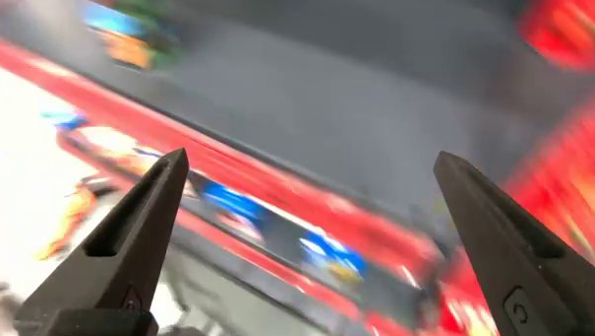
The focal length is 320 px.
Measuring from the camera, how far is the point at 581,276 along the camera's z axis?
72 mm

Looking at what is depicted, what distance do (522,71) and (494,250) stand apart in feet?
1.031

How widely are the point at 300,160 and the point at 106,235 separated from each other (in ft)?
0.676

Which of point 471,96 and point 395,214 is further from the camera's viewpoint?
point 471,96

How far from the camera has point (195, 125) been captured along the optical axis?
30.2cm

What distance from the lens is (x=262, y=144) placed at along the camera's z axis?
0.948 ft

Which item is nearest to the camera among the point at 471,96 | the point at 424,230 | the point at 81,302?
the point at 81,302

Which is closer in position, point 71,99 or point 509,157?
point 509,157

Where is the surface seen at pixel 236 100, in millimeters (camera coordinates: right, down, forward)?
(-60, -67, 316)

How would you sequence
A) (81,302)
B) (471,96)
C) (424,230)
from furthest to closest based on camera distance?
1. (471,96)
2. (424,230)
3. (81,302)

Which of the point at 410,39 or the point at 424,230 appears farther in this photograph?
the point at 410,39

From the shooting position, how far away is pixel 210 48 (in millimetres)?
355

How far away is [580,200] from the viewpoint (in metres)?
0.181

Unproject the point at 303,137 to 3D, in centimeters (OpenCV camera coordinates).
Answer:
(0.5, -2.8, 29.1)

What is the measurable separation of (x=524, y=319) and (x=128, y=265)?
0.312 feet

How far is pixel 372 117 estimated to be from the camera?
0.986 feet

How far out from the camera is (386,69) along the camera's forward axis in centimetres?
33.1

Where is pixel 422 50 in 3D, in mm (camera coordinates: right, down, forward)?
(132, -124, 343)

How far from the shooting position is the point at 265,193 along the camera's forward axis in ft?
0.954

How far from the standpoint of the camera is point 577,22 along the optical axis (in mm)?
313

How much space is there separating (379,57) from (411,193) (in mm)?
159

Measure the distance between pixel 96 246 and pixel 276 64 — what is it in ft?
0.960

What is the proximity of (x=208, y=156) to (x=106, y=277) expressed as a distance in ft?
0.773
